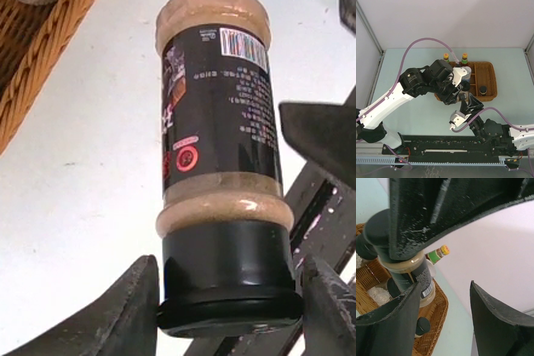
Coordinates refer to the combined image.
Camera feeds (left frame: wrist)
- Give the depth of point (234, 319) relative to the camera.
- Roughly 12.8 cm from the viewpoint.
- Give the depth of the dark-labelled bottle @ (220, 128) relative to the camera.
- Roughly 14.7 cm from the viewpoint.
- Give the depth of point (179, 9) relative to the camera.
- Roughly 16.8 cm from the viewpoint.
